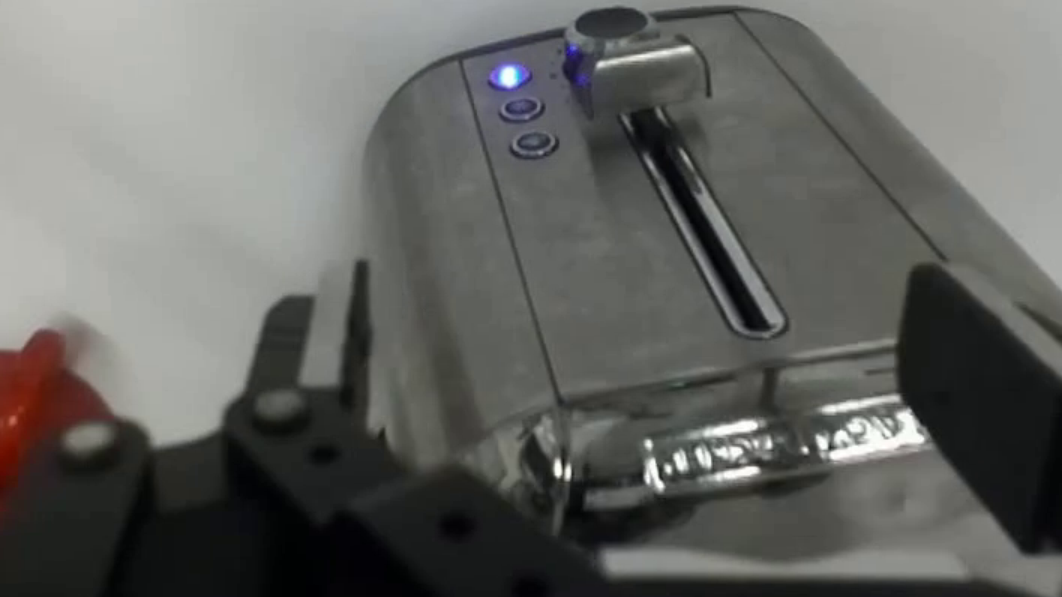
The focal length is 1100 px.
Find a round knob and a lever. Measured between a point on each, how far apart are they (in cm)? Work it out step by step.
Round knob: at (612, 24), depth: about 27.8 cm
Lever: at (650, 80), depth: about 26.2 cm
Difference across the image: about 1.7 cm
Depth difference = 27.8 - 26.2 = 1.6 cm
Straight-line distance = sqrt(difference across the image^2 + depth difference^2) = sqrt(1.7^2 + 1.6^2) = 2.3 cm
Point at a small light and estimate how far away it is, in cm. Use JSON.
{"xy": [510, 77], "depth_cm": 29.8}
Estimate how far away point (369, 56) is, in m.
0.339
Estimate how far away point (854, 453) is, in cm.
18.4
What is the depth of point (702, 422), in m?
0.188
